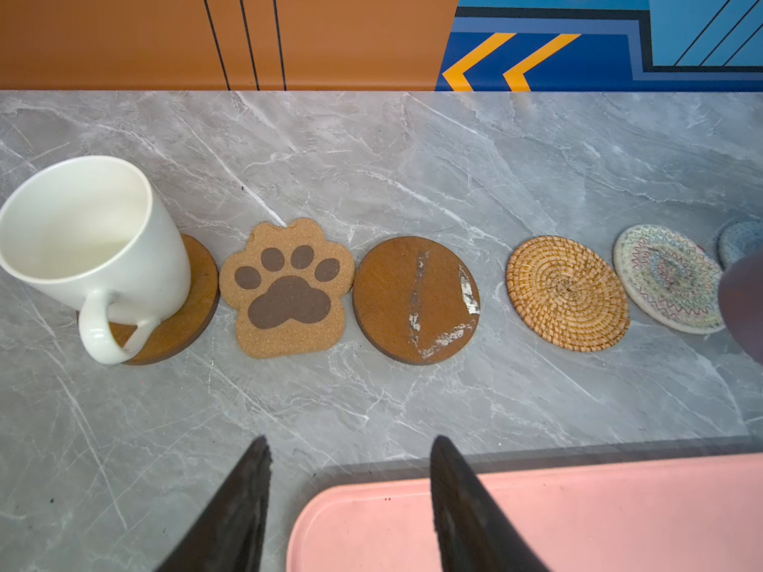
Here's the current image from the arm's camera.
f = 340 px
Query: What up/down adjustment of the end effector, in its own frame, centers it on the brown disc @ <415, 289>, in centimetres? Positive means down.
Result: 6.3
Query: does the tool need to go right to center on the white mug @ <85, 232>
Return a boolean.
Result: False
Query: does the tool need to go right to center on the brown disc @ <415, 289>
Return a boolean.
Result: True
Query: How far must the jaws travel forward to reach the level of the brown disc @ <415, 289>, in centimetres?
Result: 19.2
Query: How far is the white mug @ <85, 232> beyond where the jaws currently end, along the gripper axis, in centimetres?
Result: 16.2
